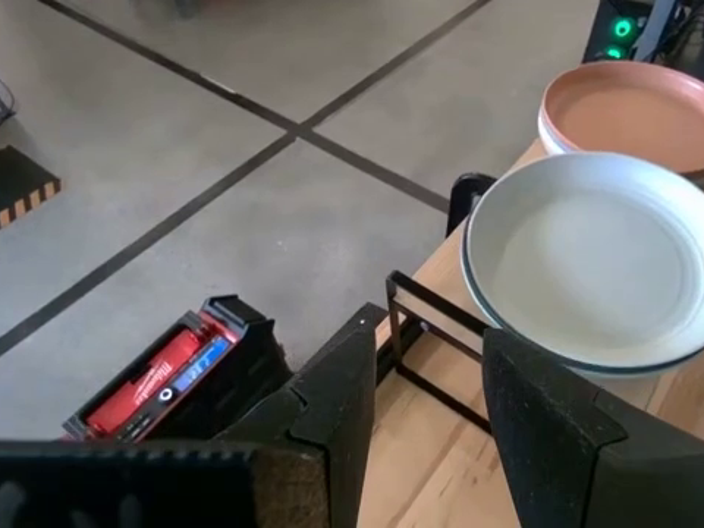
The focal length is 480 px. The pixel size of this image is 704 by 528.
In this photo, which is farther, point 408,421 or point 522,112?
point 522,112

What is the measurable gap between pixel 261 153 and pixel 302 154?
0.192 meters

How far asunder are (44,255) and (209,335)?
1.198 meters

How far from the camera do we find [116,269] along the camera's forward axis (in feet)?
6.058

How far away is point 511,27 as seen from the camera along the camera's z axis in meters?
2.798

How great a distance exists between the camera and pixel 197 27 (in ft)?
10.019

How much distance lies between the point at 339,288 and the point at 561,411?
5.323 ft

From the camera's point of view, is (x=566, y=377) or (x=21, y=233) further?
(x=21, y=233)

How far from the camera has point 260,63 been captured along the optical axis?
8.917 ft

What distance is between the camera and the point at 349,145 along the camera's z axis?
86.16 inches

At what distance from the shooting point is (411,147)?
84.46 inches

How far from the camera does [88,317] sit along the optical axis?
1.716 m

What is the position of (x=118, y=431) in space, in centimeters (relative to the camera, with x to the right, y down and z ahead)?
(-46.8, 33.8, 98.7)

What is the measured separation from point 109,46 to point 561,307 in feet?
11.066

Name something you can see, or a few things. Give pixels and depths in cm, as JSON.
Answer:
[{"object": "pink plate", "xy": [641, 118], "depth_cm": 47.3}]

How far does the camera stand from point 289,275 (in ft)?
5.716

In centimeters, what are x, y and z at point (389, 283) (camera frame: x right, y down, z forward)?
(3.0, 1.5, 36.8)
